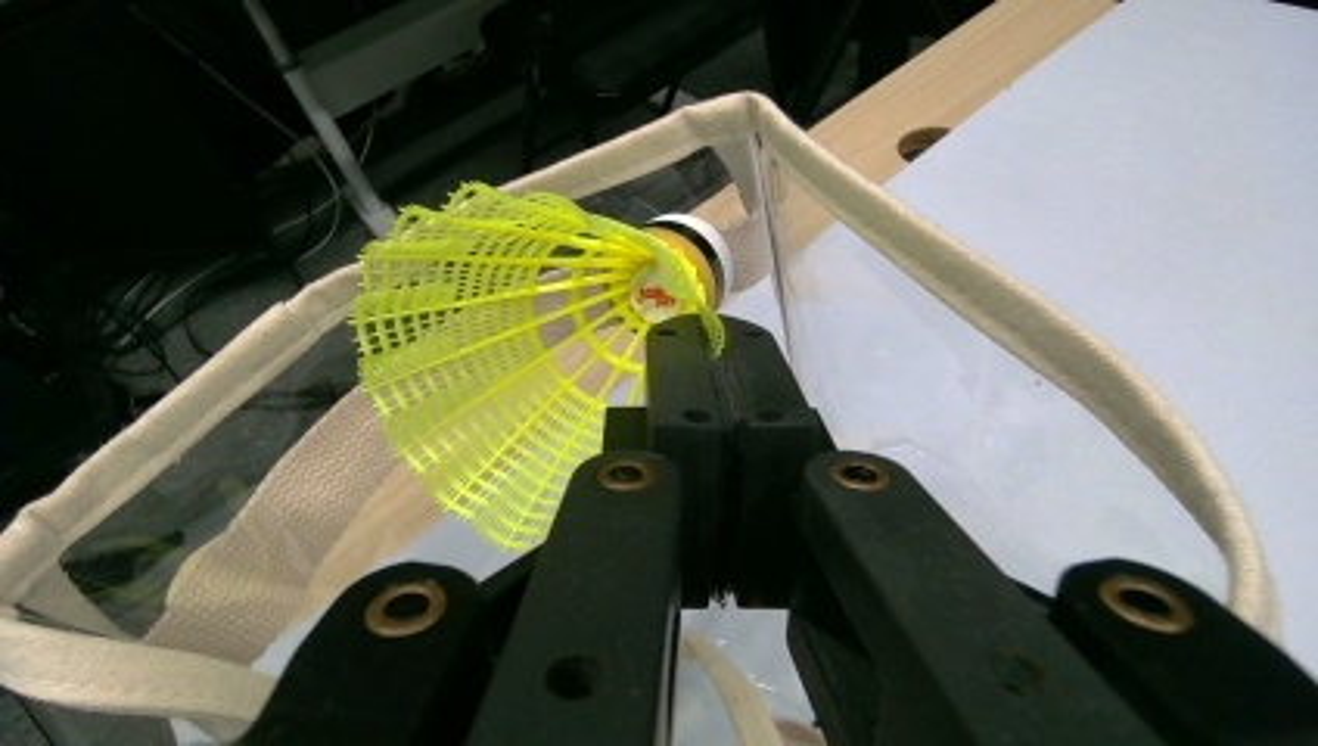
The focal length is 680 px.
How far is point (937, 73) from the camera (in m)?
0.53
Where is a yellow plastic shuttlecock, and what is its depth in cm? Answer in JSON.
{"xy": [520, 287], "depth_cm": 15.8}
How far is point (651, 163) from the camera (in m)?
0.15
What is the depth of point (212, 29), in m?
1.32
